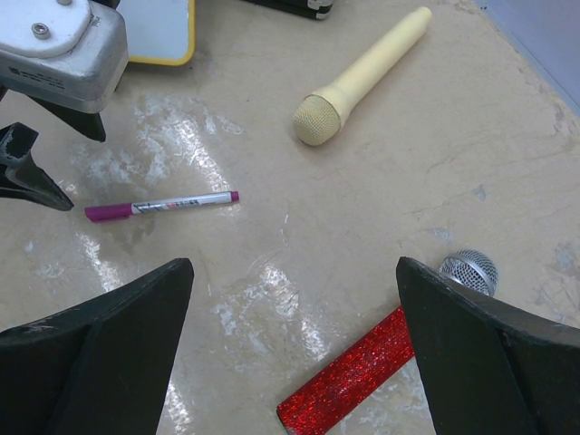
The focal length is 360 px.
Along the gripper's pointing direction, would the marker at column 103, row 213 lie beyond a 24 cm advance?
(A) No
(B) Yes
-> A
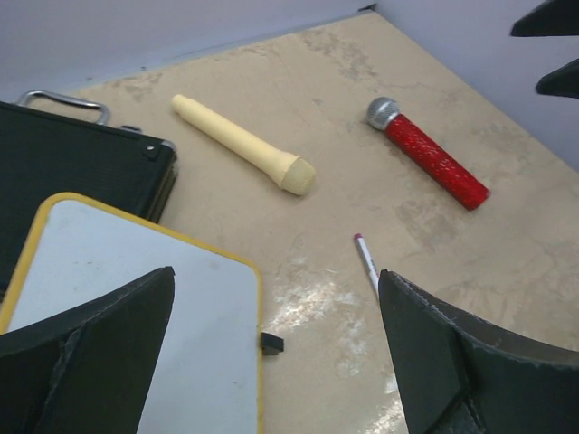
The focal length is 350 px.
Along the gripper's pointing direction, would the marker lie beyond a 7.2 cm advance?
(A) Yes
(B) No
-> A
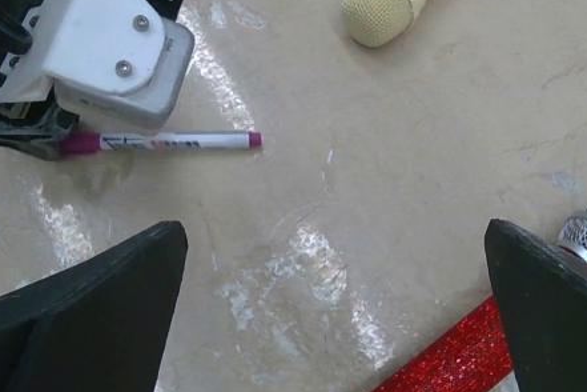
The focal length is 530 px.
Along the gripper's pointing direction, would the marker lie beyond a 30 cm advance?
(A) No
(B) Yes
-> A
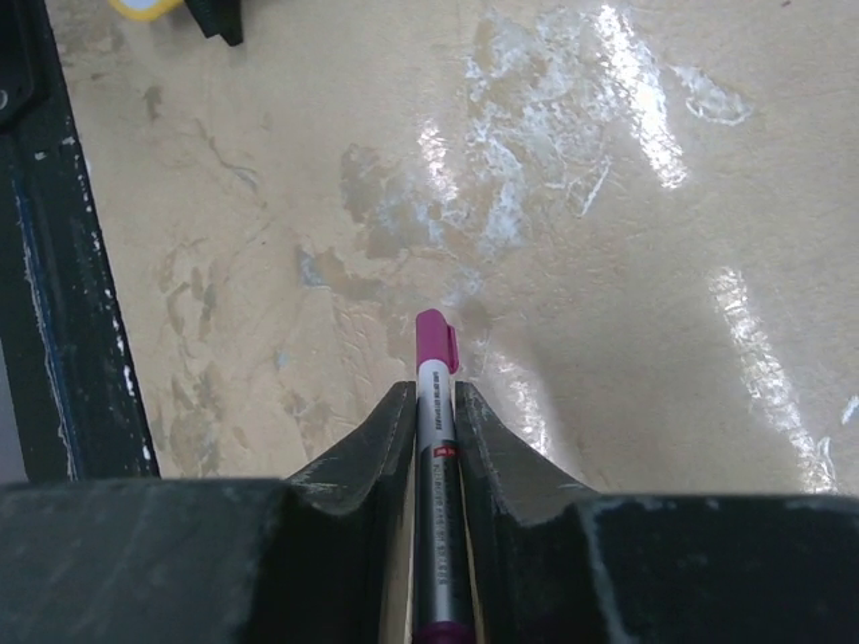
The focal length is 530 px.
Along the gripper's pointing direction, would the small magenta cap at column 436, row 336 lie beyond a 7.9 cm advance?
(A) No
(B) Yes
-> A
